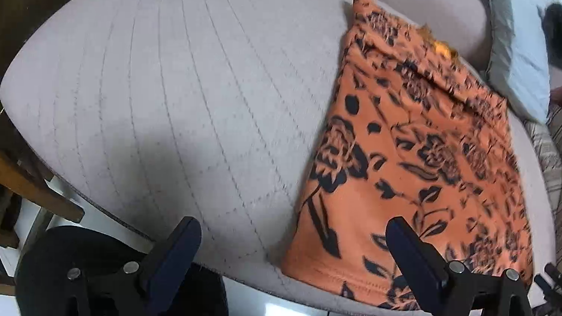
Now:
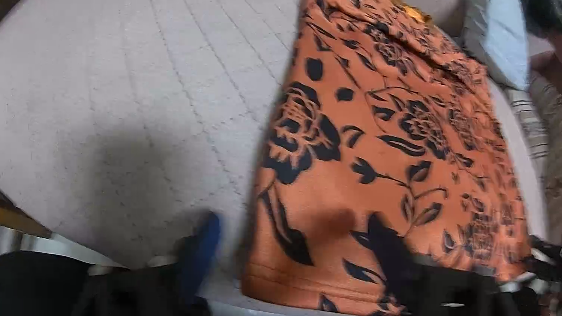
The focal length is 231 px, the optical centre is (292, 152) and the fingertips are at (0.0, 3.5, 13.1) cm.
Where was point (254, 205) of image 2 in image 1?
[300, 206]
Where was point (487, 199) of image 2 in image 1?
[492, 225]
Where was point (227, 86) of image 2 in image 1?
[283, 113]
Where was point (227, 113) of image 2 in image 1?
[283, 134]
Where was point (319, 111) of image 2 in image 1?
[354, 140]
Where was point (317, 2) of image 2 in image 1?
[356, 41]
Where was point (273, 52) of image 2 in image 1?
[319, 85]
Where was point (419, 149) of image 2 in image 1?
[432, 176]
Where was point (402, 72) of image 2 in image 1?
[425, 108]
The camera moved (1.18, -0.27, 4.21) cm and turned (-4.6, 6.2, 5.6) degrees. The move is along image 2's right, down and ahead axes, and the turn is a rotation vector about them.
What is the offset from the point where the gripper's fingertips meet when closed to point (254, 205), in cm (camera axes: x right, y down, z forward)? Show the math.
Match in image 1: (300, 206)
Lens distortion: small
Without the rotation = (300, 206) rotated by (4.6, -6.2, -5.6) degrees = (279, 187)
Parallax in x = 279 − 254 = 25 px
Pixels from centre = 279 − 292 = -13 px
Depth = (focal length × move right − pixels from centre × move ahead) / parallax = (231 × 1.18 − (-13) × 4.21) / 25 = (272.58 − (-54.73)) / 25 = 327.31 / 25 = 13.1 cm
Right of the camera = (x − centre x) × depth / focal length = (254 − 292) × 13.1 / 231 = -2.2 cm
Down from the camera = (y − centre y) × depth / focal length = (205 − 152) × 13.1 / 231 = 3.0 cm
Offset = (right, down, depth) − fingertips = (-2.2, 3.0, 13.1) − (0.0, 3.5, 13.1) = (-2.2, -0.5, 0.0) cm
Between the fingers? maybe
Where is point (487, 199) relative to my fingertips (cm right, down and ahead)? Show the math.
Match in image 1: (492, 225)
Lens distortion: too large to triangulate
Estimated depth ≈ 20.7 cm
Right of the camera ≈ 24.5 cm
Down from the camera ≈ 6.0 cm
Offset = (right, down, depth) − fingertips = (24.5, 6.0, 20.7) − (0.0, 3.5, 13.1) = (24.5, 2.5, 7.6) cm
Between the fingers? no
